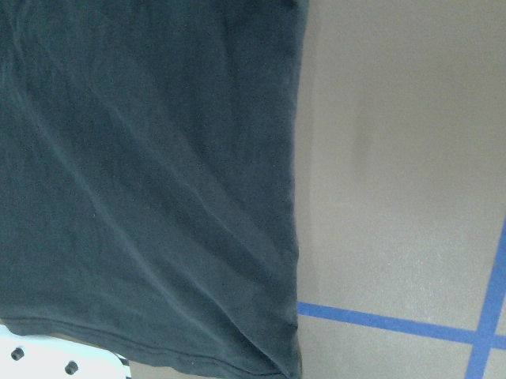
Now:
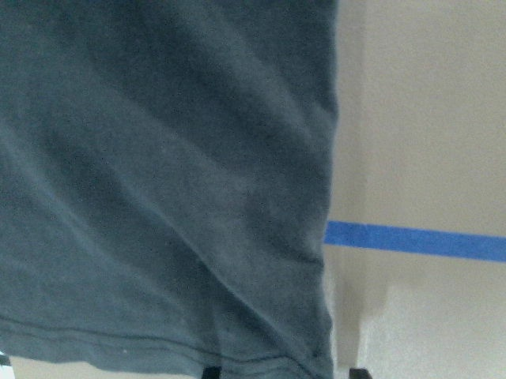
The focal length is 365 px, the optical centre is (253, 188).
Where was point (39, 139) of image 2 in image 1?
[152, 256]
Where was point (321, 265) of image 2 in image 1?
[295, 327]
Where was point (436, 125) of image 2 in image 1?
[351, 259]
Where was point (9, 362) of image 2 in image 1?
[128, 364]
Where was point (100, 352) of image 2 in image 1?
[179, 362]
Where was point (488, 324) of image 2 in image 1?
[395, 365]
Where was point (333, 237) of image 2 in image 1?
[303, 311]
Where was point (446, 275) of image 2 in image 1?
[367, 336]
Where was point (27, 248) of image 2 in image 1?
[142, 304]
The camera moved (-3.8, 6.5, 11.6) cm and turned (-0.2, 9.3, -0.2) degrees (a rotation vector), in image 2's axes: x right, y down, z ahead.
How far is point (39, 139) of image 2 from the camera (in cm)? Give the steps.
Same point in image 1: (152, 256)
Lens distortion: small
Corrected for the turn = (152, 256) rotated by (0.2, -9.3, 0.2) degrees = (84, 258)
Disparity in y = 258 − 139 = 119 px
Pixels from centre = 258 − 188 = 70 px
Depth = (focal length × move down − pixels from centre × move ahead) ÷ disparity = (365 × 6.5 − 70 × 11.6) ÷ 119 = (2372.5 − 812) ÷ 119 = 1560.5 ÷ 119 = 13.1 cm
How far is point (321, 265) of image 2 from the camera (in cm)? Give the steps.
Same point in image 1: (295, 327)
Lens distortion: small
Corrected for the turn = (295, 327) rotated by (0.2, -9.3, 0.2) degrees = (235, 325)
Disparity in x = 235 − 321 = -86 px
Pixels from centre = 235 − 253 = -18 px
Depth = (focal length × move right − pixels from centre × move ahead) ÷ disparity = (365 × (-3.8) − (-18) × 11.6) ÷ (-86) = (-1387 − (-208.8)) ÷ (-86) = -1178.2 ÷ (-86) = 13.7 cm
